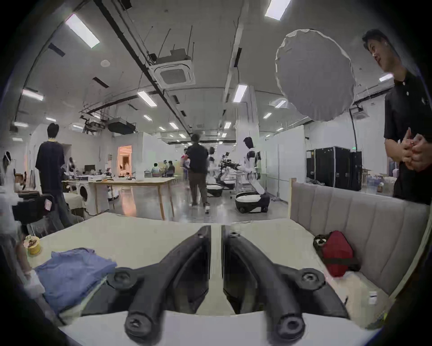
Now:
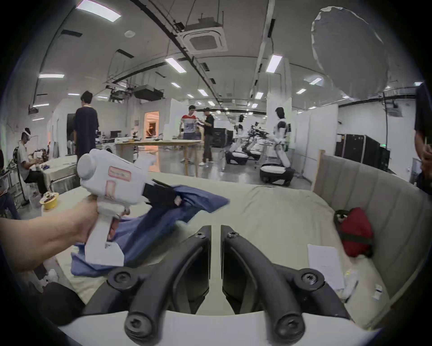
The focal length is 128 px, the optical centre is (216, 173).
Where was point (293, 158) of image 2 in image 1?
[267, 182]
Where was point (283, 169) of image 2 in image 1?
[258, 196]
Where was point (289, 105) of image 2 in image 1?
[256, 131]
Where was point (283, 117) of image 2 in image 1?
[251, 146]
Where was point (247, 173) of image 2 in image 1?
[224, 204]
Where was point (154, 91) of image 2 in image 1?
[126, 124]
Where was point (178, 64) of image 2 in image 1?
[149, 98]
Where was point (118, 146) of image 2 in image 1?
[92, 185]
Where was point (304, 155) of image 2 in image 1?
[277, 178]
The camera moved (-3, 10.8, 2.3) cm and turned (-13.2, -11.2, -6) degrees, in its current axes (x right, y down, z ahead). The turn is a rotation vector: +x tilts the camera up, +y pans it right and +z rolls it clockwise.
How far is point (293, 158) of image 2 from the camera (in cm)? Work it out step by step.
In image 1: (267, 182)
Lens distortion: too large to triangulate
Depth by eye ≈ 345.0 cm
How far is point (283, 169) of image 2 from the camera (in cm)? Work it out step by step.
In image 1: (258, 196)
Lens distortion: too large to triangulate
Depth by eye ≈ 225.5 cm
